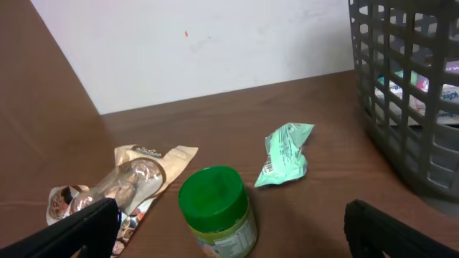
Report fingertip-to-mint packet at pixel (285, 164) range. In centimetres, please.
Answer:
approximately 21.0cm
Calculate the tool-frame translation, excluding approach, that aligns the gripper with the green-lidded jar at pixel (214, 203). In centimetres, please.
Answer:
1.5cm to the left and 8.3cm down
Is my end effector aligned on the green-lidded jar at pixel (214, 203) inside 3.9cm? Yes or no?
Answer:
no
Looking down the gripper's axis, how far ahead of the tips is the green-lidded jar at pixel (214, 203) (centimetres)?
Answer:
approximately 9.1cm
